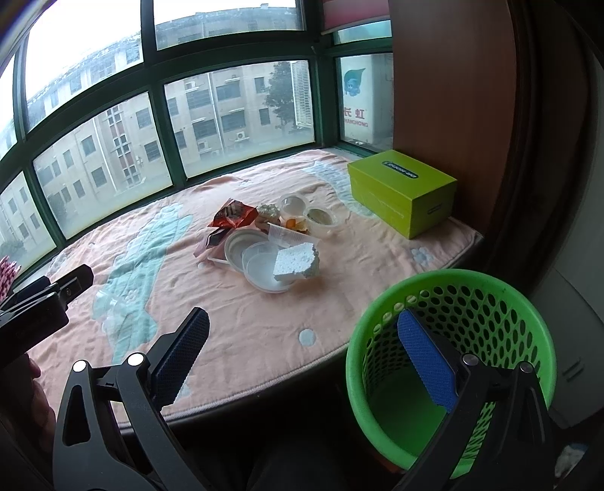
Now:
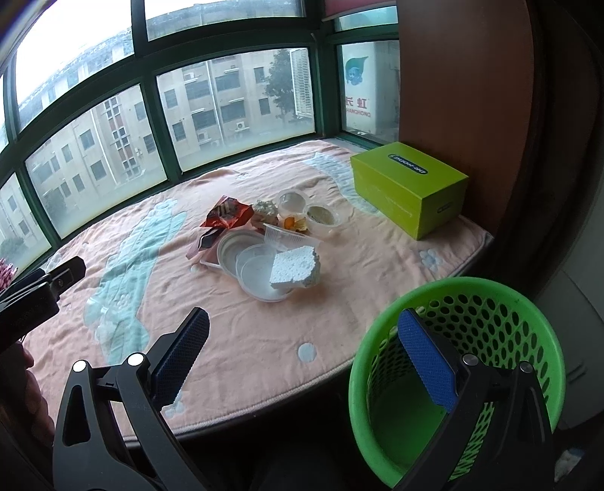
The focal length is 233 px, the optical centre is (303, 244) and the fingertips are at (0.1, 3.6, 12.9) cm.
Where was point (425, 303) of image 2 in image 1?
[416, 293]
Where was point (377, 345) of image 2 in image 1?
[371, 329]
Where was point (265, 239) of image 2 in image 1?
[269, 237]
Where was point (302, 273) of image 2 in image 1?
[303, 265]
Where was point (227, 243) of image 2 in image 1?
[233, 241]
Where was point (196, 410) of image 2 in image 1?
[201, 393]
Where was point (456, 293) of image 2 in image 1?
[445, 284]
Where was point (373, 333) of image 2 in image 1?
[367, 318]
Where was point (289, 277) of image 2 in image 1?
[291, 269]
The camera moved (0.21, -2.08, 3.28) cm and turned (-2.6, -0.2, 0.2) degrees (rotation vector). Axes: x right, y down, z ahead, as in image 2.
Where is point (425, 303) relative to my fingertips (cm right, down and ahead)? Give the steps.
Match in image 1: (416, 293)
Lens distortion: too large to triangulate
Depth ≈ 25.6 cm
Right of the camera ≈ 15.2 cm
Down from the camera ≈ 7.5 cm
From the fingertips = (right, down, depth) - fingertips = (15.2, 7.5, 25.6) - (0.1, 3.6, 12.9) = (15.1, 3.9, 12.7) cm
If I closed now, would that point be between the fingertips? no
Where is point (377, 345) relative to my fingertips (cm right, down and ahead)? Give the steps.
Match in image 1: (371, 329)
Lens distortion: too large to triangulate
Depth ≈ 22.1 cm
Right of the camera ≈ 7.7 cm
Down from the camera ≈ 10.7 cm
From the fingertips = (right, down, depth) - fingertips = (7.7, 10.7, 22.1) - (0.1, 3.6, 12.9) = (7.6, 7.1, 9.2) cm
If I closed now, would that point be between the fingertips? no
